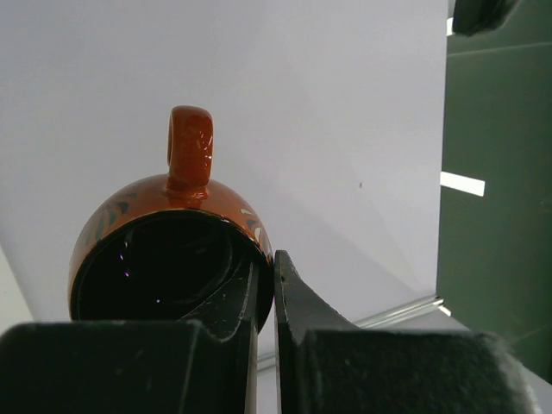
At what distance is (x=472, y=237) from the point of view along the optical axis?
1.596 m

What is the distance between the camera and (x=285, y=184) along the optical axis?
28.29 inches

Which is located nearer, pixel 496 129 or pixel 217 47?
pixel 217 47

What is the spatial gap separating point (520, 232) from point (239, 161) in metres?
1.676

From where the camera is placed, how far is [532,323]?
199.3cm

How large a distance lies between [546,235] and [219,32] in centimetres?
199.2

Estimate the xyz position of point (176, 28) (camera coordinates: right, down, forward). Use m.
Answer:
(-0.168, -0.306, 0.566)

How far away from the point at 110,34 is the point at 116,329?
638 mm

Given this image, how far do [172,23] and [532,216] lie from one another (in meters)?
1.883

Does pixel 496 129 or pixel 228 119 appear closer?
pixel 228 119

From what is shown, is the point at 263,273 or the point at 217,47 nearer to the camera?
the point at 263,273

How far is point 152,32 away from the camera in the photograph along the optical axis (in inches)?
21.94

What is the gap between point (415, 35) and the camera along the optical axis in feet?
2.315

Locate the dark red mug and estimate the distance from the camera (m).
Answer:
(129, 207), 0.116 m

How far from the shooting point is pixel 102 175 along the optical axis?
0.600 m

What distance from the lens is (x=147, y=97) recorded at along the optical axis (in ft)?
1.920

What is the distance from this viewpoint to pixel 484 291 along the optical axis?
1.738 m

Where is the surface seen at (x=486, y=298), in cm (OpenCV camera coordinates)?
(111.6, 47.1, 176.8)
